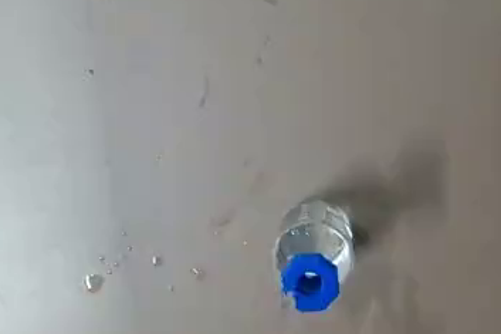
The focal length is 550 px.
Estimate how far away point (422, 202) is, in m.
0.422
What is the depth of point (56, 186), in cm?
42.5
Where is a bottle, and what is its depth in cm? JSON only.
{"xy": [314, 248], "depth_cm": 34.8}
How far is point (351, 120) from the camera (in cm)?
40.7
